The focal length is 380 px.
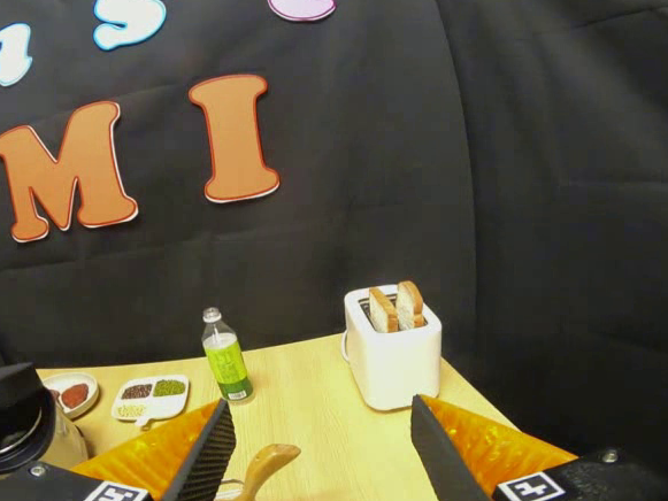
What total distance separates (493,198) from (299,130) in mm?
492

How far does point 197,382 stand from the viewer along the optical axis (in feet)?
2.30

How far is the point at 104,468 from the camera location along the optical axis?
0.08 m

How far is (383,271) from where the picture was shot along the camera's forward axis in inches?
35.43

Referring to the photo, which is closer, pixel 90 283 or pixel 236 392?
pixel 236 392

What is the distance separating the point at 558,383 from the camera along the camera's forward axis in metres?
0.69

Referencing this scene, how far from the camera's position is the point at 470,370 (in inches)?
38.94

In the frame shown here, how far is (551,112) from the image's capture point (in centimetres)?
60.5

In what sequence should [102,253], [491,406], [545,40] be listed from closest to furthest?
1. [491,406]
2. [545,40]
3. [102,253]

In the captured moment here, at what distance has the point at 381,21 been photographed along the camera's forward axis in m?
0.72

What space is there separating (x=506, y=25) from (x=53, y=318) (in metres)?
1.38

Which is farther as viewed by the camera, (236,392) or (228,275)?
(228,275)

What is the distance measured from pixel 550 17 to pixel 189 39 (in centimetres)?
78.8

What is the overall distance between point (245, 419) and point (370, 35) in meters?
0.96

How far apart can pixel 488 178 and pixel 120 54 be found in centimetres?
93.2

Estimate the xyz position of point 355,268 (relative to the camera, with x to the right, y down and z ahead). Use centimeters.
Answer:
(5.3, 4.9, 88.3)

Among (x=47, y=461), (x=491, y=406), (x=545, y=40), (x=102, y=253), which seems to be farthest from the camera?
(x=102, y=253)

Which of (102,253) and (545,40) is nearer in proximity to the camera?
(545,40)

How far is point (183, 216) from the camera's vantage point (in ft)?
2.49

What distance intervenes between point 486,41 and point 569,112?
295 mm

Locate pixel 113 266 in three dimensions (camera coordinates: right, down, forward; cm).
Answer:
(-51.4, 4.5, 74.4)

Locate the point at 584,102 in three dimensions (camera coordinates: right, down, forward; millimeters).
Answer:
(487, -314, 526)

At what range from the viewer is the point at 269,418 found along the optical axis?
56.4cm
